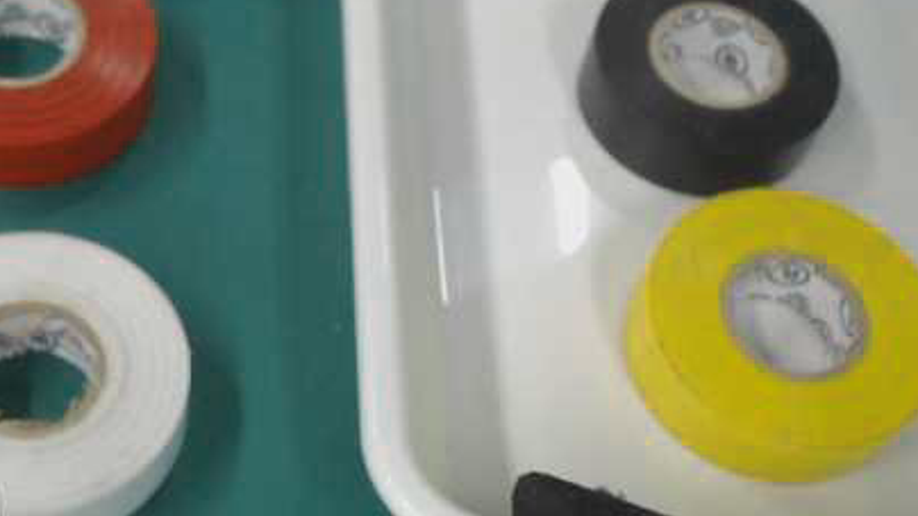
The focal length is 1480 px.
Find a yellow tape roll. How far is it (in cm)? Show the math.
Position in the image: (785, 330)
Endpoints: (674, 227), (887, 441)
Size in pixels = √((887 - 674)² + (441 - 227)²) = 302 px
Actual size ≈ 7.3 cm
Depth = focal length · actual size / size in pixels = 1480 · 7.3 / 302 = 35.8 cm
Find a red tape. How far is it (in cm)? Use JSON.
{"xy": [5, 132], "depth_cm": 36.9}
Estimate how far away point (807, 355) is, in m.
0.366
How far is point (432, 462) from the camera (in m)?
0.355
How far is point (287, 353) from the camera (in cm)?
36.7
